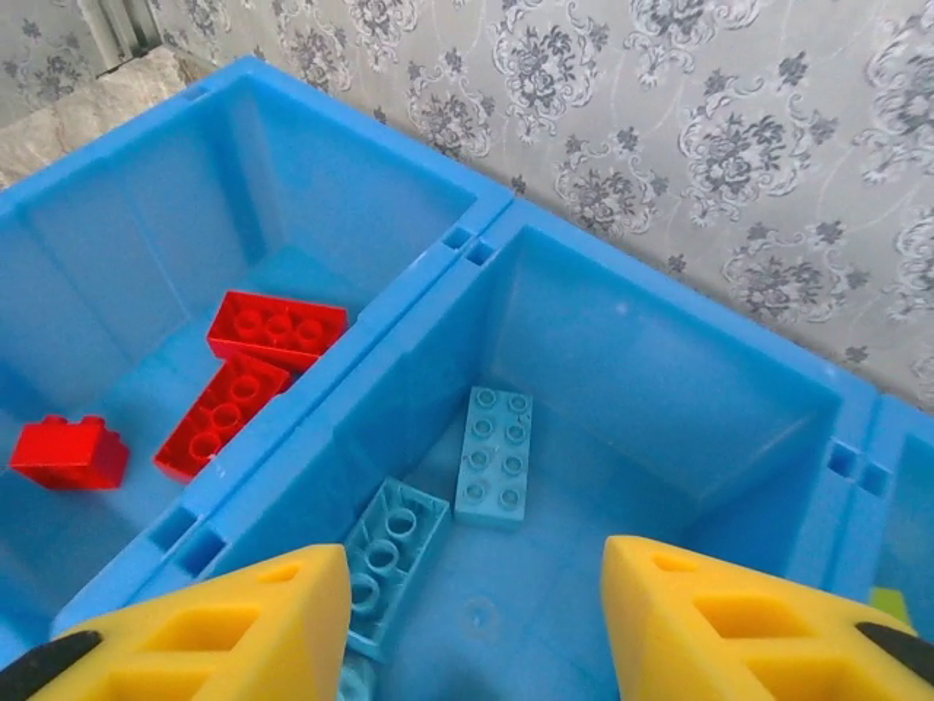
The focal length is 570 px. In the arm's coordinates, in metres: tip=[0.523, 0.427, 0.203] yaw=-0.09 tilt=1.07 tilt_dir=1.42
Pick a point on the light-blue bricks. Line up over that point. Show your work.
Light-blue bricks: at (493, 453)
Spot straight below the gripper: (432, 682)
Error right in the image: about 0.026 m
Error up in the image: about 0.093 m
Image right, in the arm's axes = (cos(yaw), sin(yaw)) = (cos(-0.09), sin(-0.09)) = (0.996, -0.090)
Image up, in the arm's axes = (-sin(yaw), cos(yaw)) = (0.090, 0.996)
Move = error right * image right + error up * image up = 0.026 * (0.996, -0.090) + 0.093 * (0.090, 0.996) = (0.034, 0.090) m
Goal = tip + move = (0.523, 0.427) + (0.034, 0.090) = (0.557, 0.517) m
Length of the move = sqrt(0.034^2 + 0.090^2) = 0.096 m
Lined up already (within 0.02 m)? 0.096 >= 0.02, so no
